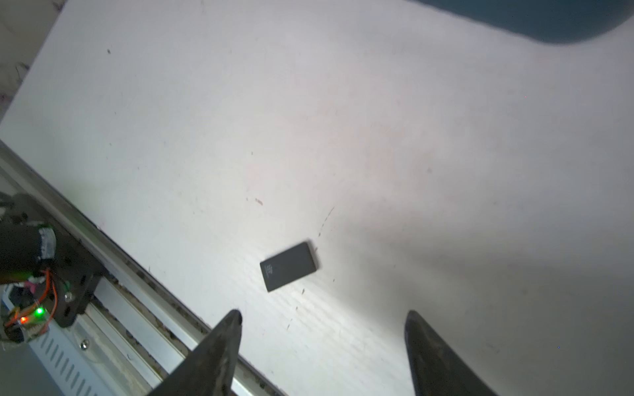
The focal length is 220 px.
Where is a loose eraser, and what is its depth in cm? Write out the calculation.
Location: (289, 266)
Opposite edges: (263, 277), (312, 255)
Size in the image = √((312 − 263)² + (277 − 255)²) = 54 px
Actual size ≈ 4.6 cm
Distance from the camera = focal length × actual size / size in the image = 220 × 4.6 / 54 = 18.7 cm
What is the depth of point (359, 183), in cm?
19.3
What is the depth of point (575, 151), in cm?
15.7
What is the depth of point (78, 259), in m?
0.249
